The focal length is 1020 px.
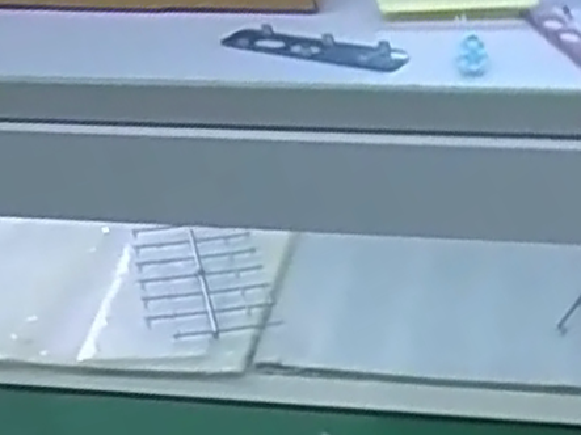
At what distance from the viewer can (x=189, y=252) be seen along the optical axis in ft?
3.707

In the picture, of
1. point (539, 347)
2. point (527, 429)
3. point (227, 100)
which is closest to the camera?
point (227, 100)

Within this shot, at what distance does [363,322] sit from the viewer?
3.643 ft

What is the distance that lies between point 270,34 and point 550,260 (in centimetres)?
68.5

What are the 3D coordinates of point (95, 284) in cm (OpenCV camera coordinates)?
(-21.4, 7.4, 114.9)

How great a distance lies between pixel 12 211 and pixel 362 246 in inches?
25.36

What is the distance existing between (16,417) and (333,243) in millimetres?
355

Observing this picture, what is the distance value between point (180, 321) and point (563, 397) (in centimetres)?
39.5

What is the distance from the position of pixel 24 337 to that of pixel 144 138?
73.7cm

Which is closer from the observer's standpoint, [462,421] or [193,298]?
[462,421]

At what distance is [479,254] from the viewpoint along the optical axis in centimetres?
105.4

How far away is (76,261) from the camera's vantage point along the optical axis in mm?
1186

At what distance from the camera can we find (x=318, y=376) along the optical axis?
3.294ft

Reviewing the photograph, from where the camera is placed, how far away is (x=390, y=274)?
109.4 cm

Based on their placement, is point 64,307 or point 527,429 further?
point 64,307

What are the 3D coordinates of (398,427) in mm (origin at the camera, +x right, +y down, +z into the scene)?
(100, 196, 953)

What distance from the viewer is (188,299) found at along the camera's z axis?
1.103 m

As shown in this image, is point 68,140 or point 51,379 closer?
point 68,140

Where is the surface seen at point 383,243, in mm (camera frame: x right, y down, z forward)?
(98, 27, 1074)

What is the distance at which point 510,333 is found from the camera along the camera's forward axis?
107.1 centimetres

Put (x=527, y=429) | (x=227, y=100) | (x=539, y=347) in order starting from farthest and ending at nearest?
1. (x=539, y=347)
2. (x=527, y=429)
3. (x=227, y=100)

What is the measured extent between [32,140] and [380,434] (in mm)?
628

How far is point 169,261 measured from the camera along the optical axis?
114.1cm
